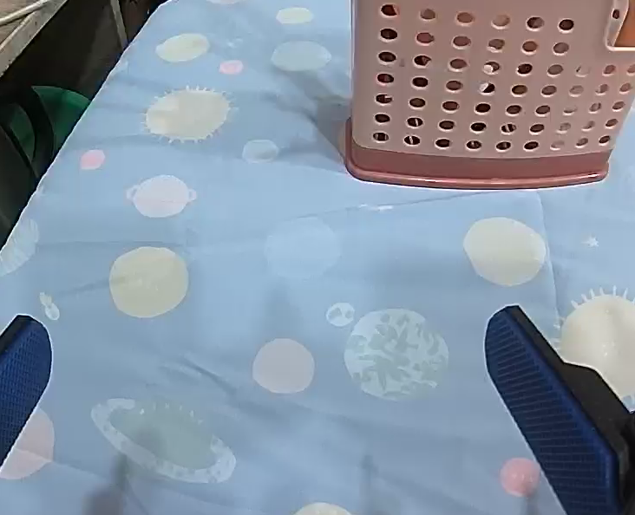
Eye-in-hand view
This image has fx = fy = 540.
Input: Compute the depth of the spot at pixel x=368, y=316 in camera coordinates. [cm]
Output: 28 centimetres from the camera.
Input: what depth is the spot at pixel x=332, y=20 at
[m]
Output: It's roughly 0.45 metres from the lens.
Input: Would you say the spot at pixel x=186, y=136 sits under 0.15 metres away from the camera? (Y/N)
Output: N.
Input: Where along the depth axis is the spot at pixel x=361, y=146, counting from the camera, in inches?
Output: Around 13 inches.
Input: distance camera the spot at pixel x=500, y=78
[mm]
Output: It's 265 millimetres away.
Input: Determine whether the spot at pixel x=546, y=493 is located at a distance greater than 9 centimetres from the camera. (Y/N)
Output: Y.
